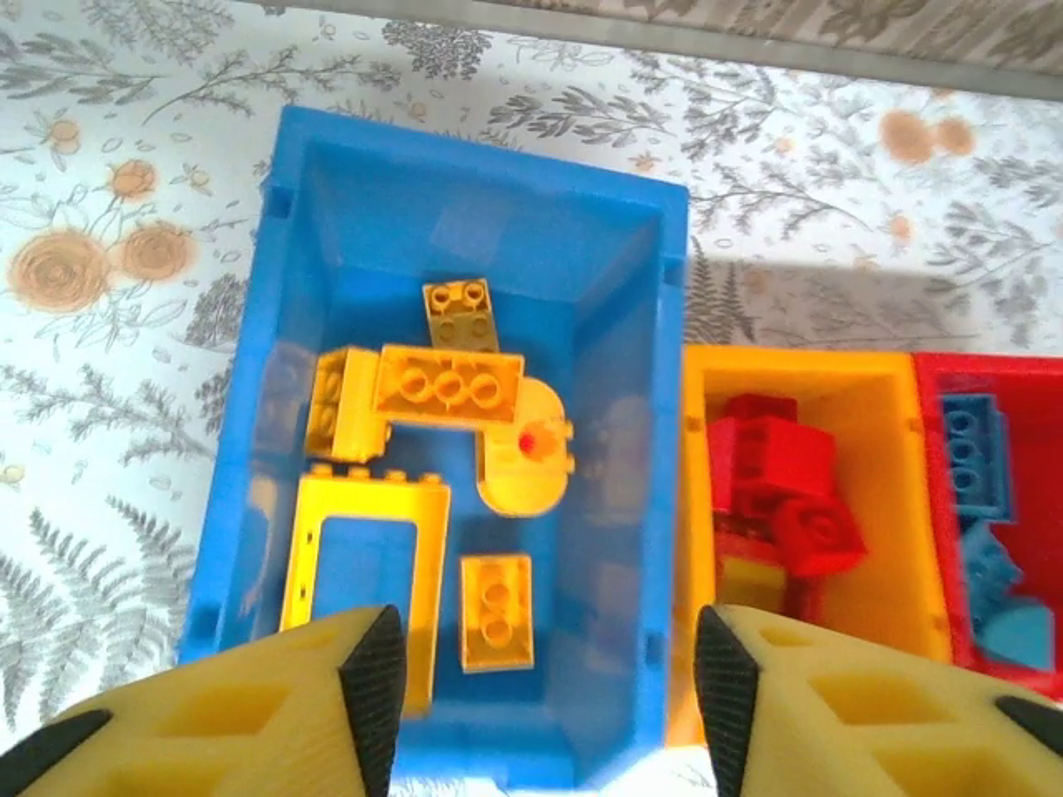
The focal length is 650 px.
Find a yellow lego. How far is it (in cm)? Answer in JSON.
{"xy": [495, 581], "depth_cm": 29.4}
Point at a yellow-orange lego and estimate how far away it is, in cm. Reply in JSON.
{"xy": [426, 386], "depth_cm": 28.4}
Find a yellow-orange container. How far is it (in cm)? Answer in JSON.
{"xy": [857, 397], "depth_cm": 31.9}
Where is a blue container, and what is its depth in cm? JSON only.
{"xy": [377, 211], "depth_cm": 26.7}
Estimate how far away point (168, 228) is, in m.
0.313
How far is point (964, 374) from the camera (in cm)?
31.0
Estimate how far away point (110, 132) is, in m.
0.315
